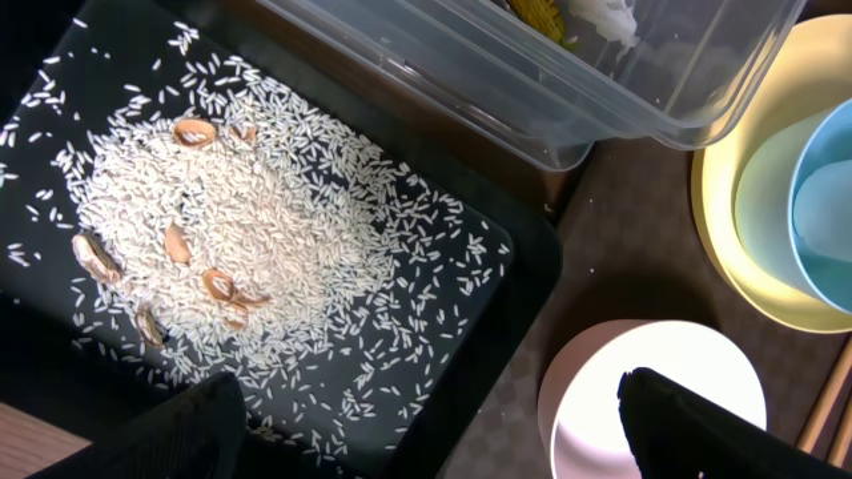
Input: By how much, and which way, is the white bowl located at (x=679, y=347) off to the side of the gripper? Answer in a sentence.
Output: Seen from the wrist camera, the white bowl located at (x=679, y=347) is offset from the fingertips by 5.5 in to the right.
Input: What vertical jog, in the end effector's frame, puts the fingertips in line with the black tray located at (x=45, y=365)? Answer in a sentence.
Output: The up/down move of the end effector in its own frame that lines it up with the black tray located at (x=45, y=365) is 2.8 in down.
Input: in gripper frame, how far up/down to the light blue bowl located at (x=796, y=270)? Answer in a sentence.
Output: For the arm to point straight at the light blue bowl located at (x=796, y=270), its up/down shift in gripper coordinates is 1.5 in down.
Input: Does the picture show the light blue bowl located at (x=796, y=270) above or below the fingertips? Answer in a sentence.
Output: The light blue bowl located at (x=796, y=270) appears above the fingertips in the picture.
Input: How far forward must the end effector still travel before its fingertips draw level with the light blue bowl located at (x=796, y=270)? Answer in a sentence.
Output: Along the tool axis, the light blue bowl located at (x=796, y=270) sits beyond the tool tip by 4.8 in.
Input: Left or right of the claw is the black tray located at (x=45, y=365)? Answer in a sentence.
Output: Relative to the end effector, the black tray falls on the left.
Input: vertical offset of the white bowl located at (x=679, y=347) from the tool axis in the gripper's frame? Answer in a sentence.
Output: The up/down offset of the white bowl located at (x=679, y=347) from the tool axis, in the gripper's own frame, is 3.4 in down.
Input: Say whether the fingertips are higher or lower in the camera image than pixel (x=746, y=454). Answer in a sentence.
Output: In the camera image, the fingertips appear higher than pixel (x=746, y=454).
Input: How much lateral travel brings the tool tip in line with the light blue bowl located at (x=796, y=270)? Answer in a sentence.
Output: Laterally, the light blue bowl located at (x=796, y=270) lies away from the gripper tips by 7.5 in to the right.
